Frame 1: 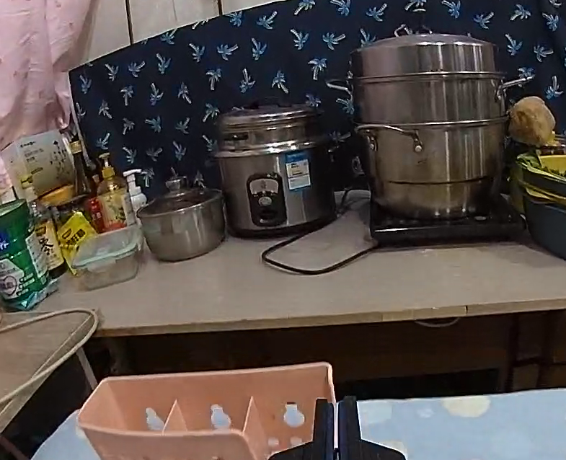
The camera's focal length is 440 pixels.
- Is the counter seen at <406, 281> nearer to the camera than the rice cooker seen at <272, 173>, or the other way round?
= counter
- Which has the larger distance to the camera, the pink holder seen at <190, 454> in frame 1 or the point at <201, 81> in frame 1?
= point at <201, 81> in frame 1
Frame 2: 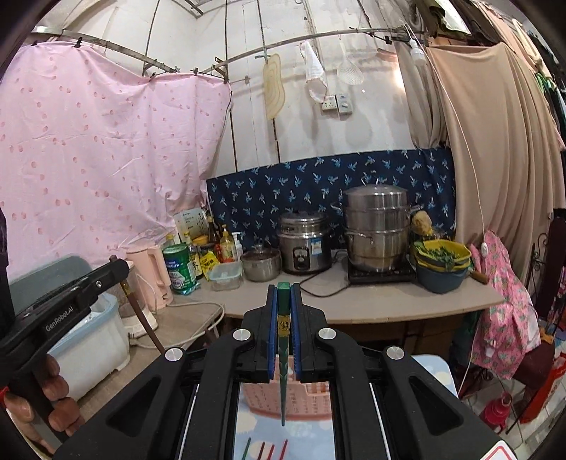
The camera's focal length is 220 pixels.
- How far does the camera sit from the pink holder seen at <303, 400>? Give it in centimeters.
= 31.6
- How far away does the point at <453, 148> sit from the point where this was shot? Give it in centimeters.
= 77.7
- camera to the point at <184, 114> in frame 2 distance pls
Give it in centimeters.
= 95.8
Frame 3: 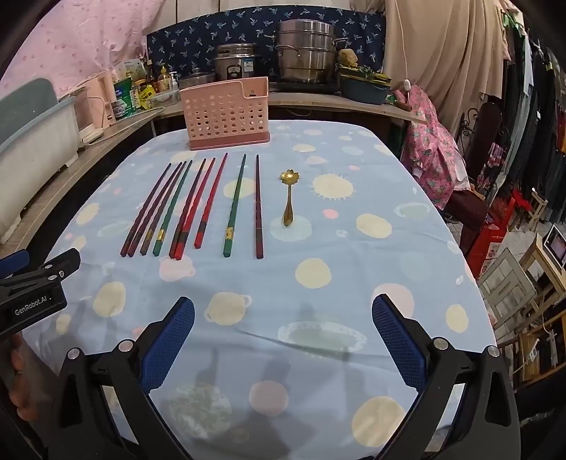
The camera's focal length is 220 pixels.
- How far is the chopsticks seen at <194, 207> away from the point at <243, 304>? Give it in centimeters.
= 16.4
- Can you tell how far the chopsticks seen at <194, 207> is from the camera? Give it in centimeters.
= 28.4
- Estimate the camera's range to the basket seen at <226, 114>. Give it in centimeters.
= 39.0
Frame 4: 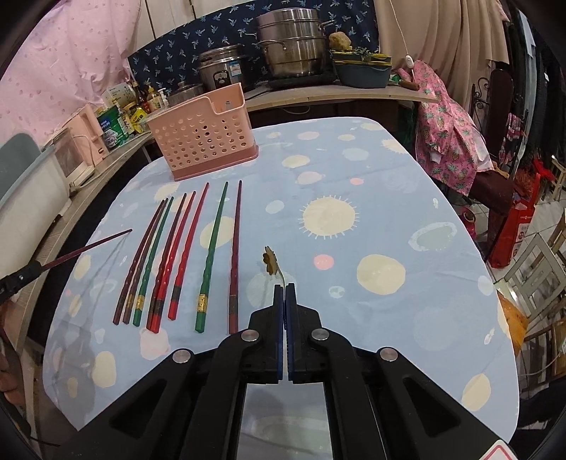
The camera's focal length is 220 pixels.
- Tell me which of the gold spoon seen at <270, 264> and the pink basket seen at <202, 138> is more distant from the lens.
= pink basket
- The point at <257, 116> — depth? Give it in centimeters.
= 69.2
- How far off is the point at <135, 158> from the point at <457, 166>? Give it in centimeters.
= 126.6
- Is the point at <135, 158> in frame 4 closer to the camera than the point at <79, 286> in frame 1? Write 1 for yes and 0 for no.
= 1
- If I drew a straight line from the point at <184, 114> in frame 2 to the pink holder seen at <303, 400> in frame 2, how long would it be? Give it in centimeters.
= 129.0
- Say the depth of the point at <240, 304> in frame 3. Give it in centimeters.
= 19.1
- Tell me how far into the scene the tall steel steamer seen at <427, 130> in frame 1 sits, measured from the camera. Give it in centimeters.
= 69.4
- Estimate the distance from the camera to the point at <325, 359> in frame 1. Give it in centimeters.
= 72.3
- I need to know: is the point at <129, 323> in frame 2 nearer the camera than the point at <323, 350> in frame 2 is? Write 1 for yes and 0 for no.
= 0
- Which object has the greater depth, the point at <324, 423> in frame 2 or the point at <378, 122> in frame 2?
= point at <378, 122> in frame 2
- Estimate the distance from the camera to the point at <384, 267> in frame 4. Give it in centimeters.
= 19.4
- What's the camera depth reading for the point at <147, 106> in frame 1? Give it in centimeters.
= 118.3
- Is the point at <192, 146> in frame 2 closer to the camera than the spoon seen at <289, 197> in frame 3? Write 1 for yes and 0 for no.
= 0
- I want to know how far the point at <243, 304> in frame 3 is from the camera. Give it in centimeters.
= 19.1
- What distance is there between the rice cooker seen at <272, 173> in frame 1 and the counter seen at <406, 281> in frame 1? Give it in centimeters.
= 35.5
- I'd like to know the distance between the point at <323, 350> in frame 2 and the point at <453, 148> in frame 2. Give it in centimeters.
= 118.6
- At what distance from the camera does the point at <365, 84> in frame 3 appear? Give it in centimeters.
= 67.5
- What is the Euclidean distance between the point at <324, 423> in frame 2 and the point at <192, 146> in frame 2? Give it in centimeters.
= 127.8
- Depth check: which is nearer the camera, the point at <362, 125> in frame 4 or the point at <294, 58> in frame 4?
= point at <362, 125> in frame 4
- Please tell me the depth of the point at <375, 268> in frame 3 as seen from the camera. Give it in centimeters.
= 21.5
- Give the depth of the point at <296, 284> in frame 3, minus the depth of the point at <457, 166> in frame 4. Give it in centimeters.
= -47.2
